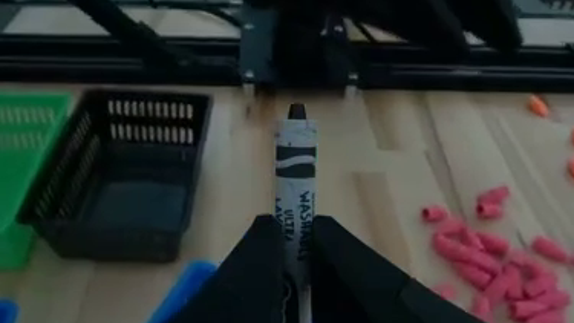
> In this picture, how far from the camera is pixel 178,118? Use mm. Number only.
431
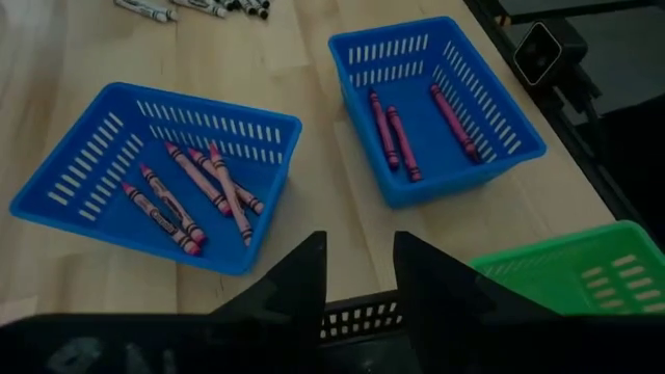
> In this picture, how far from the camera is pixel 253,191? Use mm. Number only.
267
